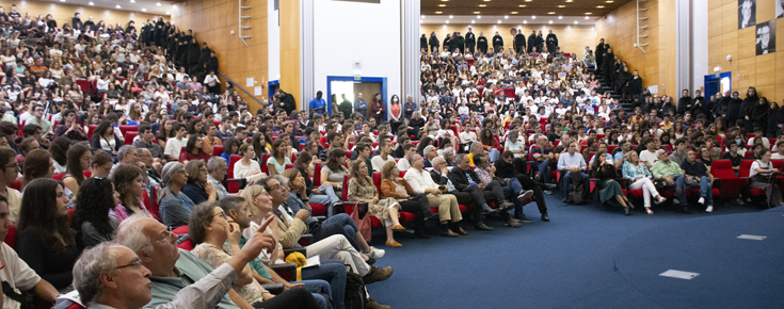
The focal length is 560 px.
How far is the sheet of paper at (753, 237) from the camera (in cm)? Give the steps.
Edges: (737, 236), (766, 238)
Real span ≈ 22.5 cm
Span in pixels = sqrt((766 - 737)^2 + (238 - 236)^2) = 29 px
Distance = focal length * real span / span in pixels = 560 * 22.5 / 29 = 434.5 cm
